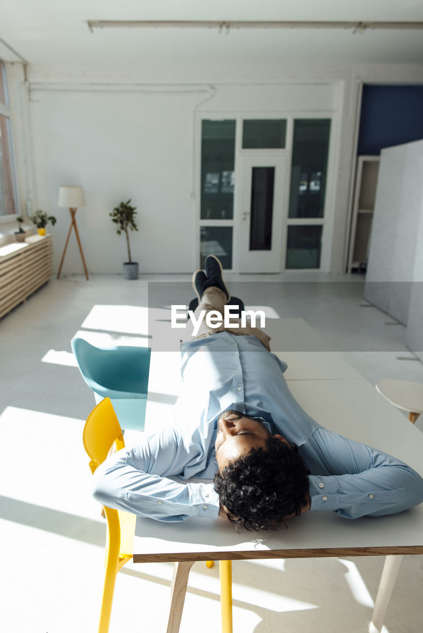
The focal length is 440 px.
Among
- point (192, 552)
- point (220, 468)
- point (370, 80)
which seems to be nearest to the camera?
point (192, 552)

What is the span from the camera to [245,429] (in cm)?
142

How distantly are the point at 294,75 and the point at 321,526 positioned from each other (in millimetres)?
7545

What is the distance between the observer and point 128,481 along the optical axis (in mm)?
1214

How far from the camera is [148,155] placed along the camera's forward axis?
7.45 meters

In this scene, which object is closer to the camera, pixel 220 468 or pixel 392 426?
pixel 220 468

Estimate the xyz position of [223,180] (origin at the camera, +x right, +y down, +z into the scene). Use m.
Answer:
(0.20, -2.33, 7.63)

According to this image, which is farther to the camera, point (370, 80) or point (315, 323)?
point (370, 80)

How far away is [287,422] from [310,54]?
6758mm

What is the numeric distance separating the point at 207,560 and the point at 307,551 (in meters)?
0.25

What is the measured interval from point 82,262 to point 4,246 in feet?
7.11

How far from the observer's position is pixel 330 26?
18.0ft

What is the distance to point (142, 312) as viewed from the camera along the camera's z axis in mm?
5484

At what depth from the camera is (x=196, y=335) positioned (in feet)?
7.93

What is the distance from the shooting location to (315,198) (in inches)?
307

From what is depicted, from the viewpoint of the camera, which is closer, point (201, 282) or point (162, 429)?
point (162, 429)

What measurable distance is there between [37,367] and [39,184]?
189 inches

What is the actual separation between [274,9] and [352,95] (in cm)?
276

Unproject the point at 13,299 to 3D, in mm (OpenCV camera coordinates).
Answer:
(-2405, -207, 5395)

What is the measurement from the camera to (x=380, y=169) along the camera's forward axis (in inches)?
229

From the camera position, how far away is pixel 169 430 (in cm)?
148

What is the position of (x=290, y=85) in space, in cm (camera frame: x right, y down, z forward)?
(128, -377, 725)

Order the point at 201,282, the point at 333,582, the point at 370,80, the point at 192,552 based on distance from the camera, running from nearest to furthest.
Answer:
the point at 192,552
the point at 333,582
the point at 201,282
the point at 370,80
